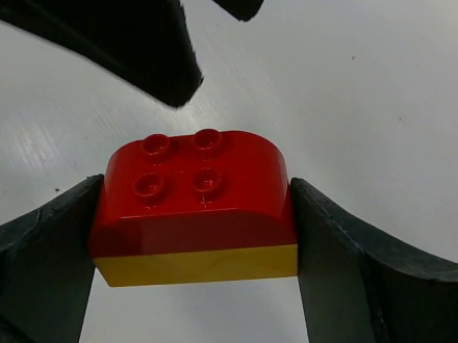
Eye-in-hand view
1. Do you know how wide the held brick is?
5.6cm.
